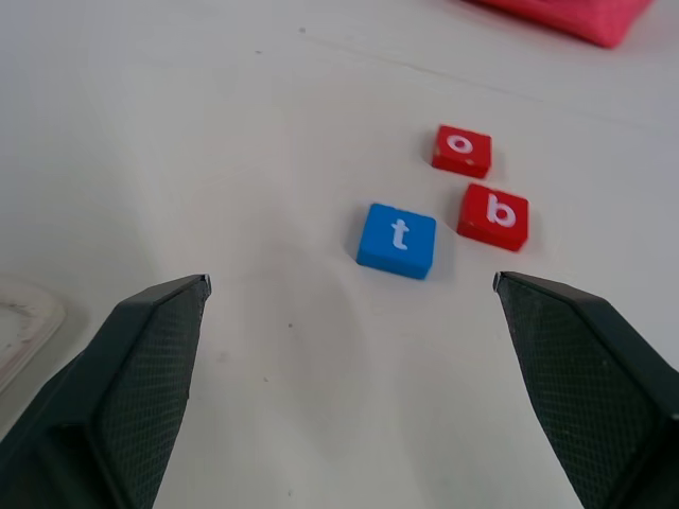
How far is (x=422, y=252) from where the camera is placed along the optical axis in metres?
0.18

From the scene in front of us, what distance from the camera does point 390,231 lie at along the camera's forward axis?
182mm

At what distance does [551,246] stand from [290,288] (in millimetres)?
131

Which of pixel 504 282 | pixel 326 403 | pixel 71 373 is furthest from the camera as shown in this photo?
pixel 326 403

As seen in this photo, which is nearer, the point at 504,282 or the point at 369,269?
the point at 504,282

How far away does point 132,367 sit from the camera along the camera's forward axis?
0.06m

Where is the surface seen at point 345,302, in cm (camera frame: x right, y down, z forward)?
(0.5, 2.0, 17.1)

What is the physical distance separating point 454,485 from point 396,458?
1.9cm

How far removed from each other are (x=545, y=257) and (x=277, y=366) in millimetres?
138

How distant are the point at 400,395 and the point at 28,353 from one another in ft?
0.41

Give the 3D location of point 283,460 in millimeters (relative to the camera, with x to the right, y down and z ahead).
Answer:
(-15, 64, 128)

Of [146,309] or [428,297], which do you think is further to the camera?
[428,297]

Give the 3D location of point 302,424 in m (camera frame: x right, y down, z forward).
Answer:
(-0.010, 0.056, 0.137)

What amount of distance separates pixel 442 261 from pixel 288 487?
4.47 inches

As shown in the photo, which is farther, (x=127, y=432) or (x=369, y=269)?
(x=369, y=269)

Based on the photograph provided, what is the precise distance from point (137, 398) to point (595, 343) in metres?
0.07

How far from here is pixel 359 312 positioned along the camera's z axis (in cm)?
16.8

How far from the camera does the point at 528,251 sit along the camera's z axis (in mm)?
201

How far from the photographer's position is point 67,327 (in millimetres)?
147

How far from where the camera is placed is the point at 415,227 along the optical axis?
0.18 m

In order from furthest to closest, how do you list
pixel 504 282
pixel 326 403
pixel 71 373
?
pixel 326 403 > pixel 504 282 > pixel 71 373

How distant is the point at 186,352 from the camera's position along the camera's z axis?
88 millimetres

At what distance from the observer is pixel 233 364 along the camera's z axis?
5.81 inches
